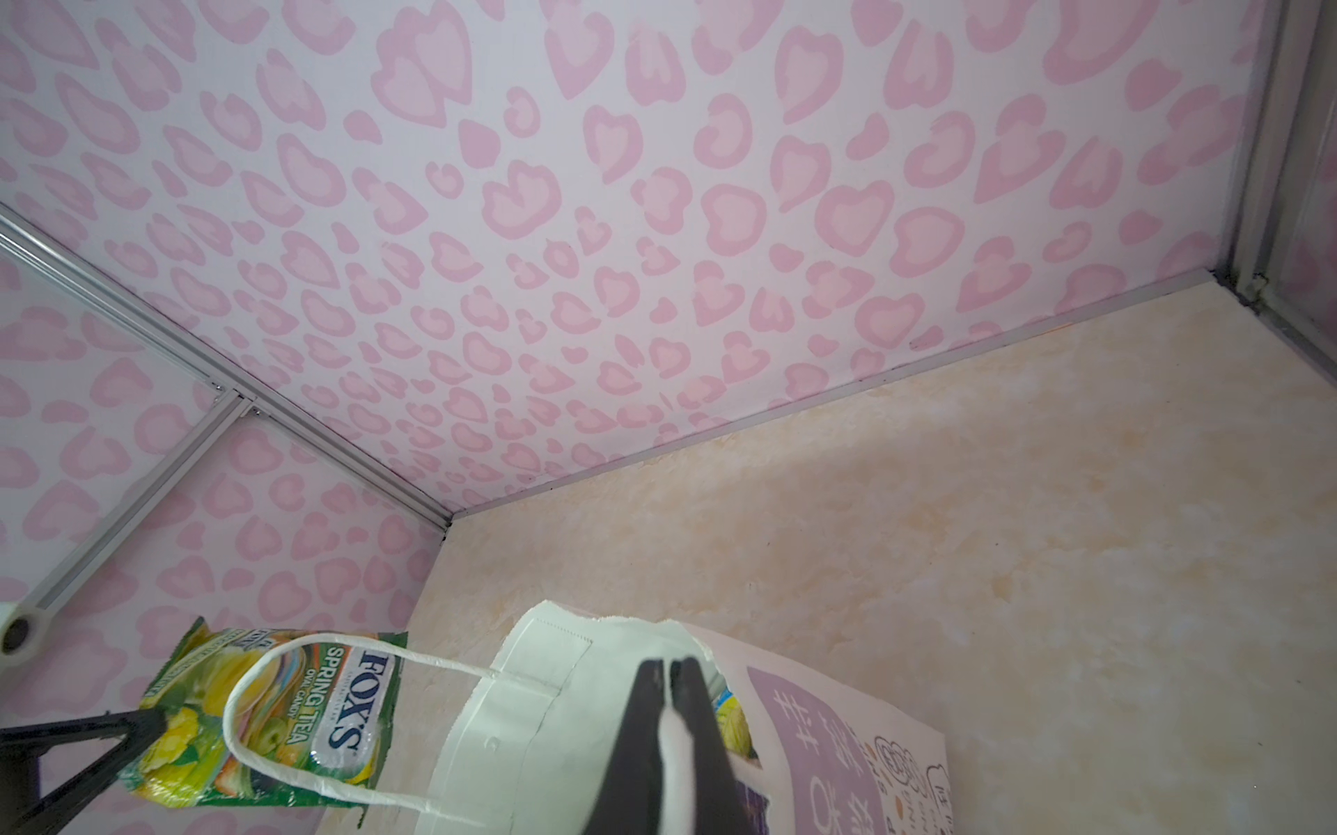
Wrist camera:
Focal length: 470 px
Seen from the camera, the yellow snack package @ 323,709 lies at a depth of 13in.
